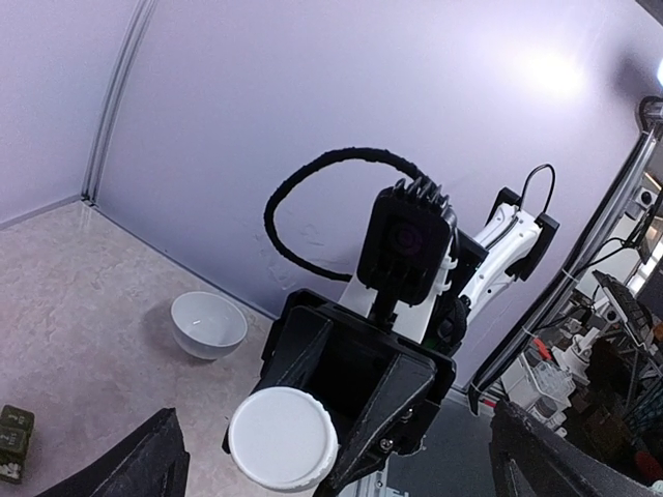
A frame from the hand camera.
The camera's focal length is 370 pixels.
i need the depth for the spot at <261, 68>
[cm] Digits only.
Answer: 61.8
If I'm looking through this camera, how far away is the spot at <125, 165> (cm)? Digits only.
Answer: 73.5
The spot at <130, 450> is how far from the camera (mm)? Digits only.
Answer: 68
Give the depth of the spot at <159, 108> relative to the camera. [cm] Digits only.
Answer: 67.6
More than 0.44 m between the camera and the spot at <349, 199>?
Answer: yes
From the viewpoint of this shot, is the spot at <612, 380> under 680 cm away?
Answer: yes
